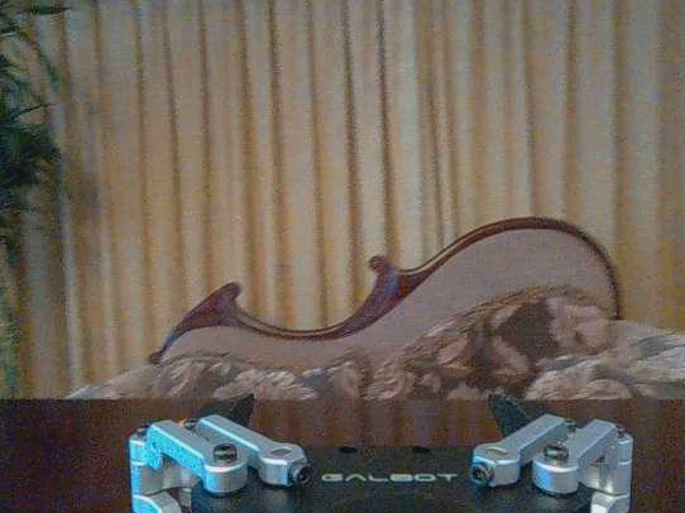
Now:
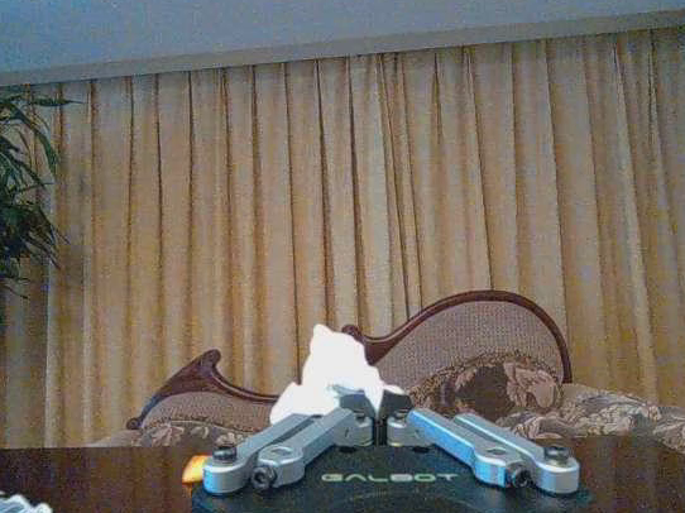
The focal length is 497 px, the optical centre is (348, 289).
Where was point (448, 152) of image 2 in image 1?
[489, 60]
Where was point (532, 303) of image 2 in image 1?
[580, 231]
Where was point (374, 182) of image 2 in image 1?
[406, 97]
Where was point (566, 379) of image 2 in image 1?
[619, 316]
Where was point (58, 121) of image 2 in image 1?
[59, 34]
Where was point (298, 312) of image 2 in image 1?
[324, 241]
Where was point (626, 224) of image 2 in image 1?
out of view
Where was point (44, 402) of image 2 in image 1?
[69, 334]
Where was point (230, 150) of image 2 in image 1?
[246, 64]
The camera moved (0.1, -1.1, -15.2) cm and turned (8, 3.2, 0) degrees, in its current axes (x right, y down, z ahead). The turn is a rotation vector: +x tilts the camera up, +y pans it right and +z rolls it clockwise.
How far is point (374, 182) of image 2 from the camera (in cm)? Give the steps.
Same point in image 1: (406, 97)
Lens distortion: small
Without the rotation = (406, 97) rotated by (-8, -3.2, 0) degrees = (376, 174)
Parallax in y = 174 - 182 = -8 px, too small to triangulate
Depth by eye: about 245.3 cm
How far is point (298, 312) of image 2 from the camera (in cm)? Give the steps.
Same point in image 1: (324, 241)
Lens distortion: small
Without the rotation = (324, 241) rotated by (-8, -3.2, 0) degrees = (296, 311)
Parallax in x = 296 - 298 = -2 px, too small to triangulate
Depth by eye: about 248.4 cm
